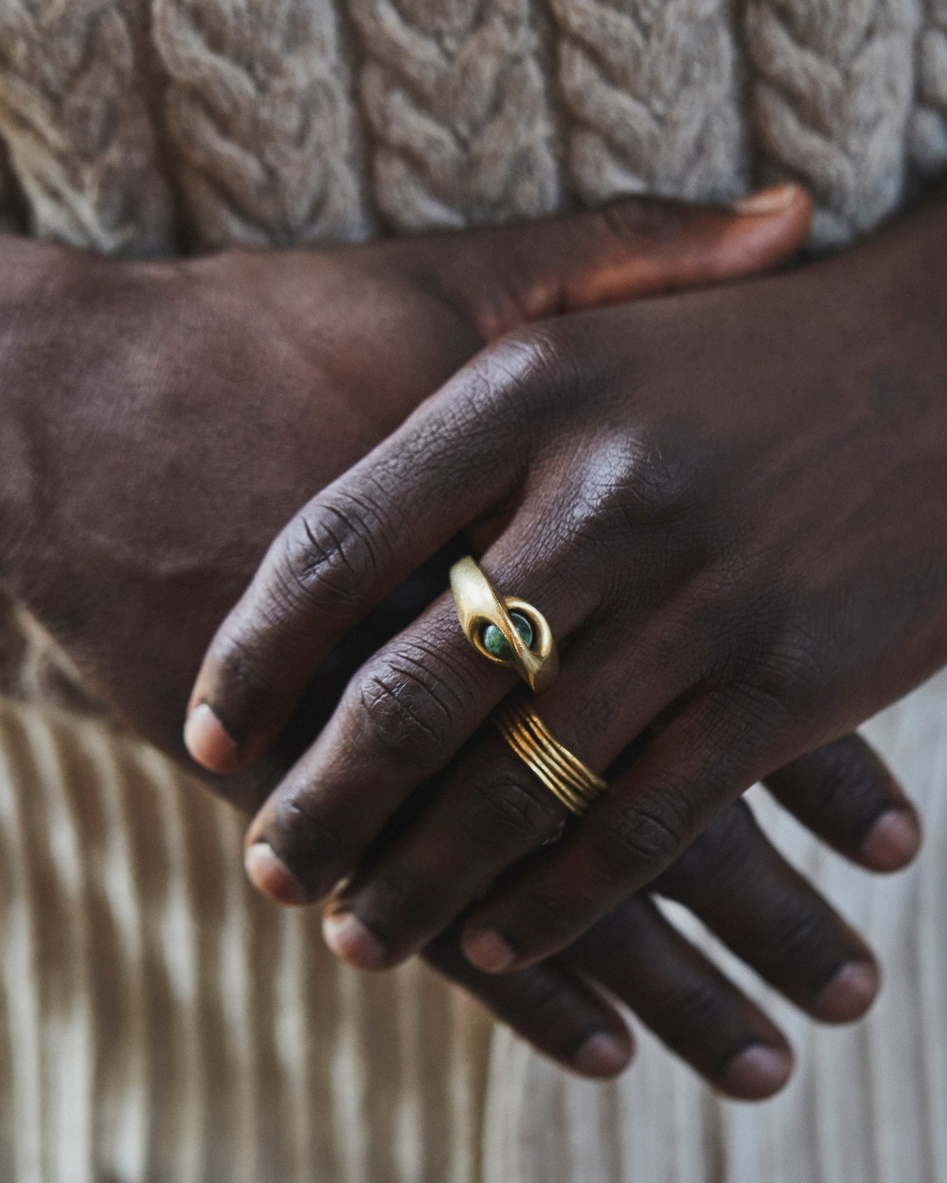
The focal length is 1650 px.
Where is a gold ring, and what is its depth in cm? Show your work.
Position in the image: (503, 626)
Edges: (451, 568), (553, 680)
Size in the image = sqrt((553 - 451)^2 + (680 - 568)^2) = 151 px
Physical size: about 2.4 cm
Distance = focal length * physical size / size in the image = 1650 * 2.4 / 151 = 26.2 cm
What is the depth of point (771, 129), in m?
0.318
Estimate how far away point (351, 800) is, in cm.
27.0
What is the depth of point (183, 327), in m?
0.304
